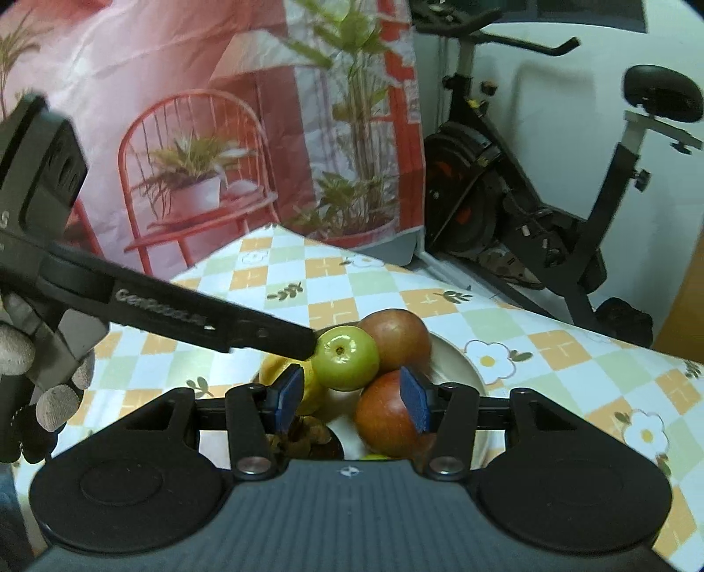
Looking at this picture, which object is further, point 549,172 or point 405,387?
point 549,172

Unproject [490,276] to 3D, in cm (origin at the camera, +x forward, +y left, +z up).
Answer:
(113.5, -51.7, 5.2)

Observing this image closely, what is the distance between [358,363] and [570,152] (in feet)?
3.565

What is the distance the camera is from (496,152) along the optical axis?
837 mm

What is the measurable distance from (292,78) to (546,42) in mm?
831

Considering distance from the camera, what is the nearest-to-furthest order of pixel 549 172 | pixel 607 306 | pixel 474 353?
pixel 474 353 < pixel 607 306 < pixel 549 172

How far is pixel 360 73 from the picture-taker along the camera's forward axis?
78.4 cm

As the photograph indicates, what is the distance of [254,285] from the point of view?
432 mm

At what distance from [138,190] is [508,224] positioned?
1073 millimetres

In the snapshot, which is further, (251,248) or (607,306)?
(607,306)

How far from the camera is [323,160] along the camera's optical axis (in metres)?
0.885

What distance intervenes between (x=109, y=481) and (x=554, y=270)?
0.987 meters

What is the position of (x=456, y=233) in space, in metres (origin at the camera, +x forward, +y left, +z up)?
(1.143, -0.388, 0.208)

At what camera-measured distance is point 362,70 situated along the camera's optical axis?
78.0cm

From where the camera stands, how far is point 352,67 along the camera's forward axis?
2.507 feet

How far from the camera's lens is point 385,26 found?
2.371ft

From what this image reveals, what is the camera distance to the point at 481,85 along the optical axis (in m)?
0.777

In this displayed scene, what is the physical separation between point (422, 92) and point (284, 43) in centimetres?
68.4

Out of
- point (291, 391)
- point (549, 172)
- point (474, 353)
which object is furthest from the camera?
point (549, 172)

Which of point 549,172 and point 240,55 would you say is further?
point 549,172

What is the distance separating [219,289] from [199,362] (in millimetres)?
137

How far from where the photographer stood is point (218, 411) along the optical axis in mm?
86

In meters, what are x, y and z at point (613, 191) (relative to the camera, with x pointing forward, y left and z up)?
(0.547, -0.603, 0.228)
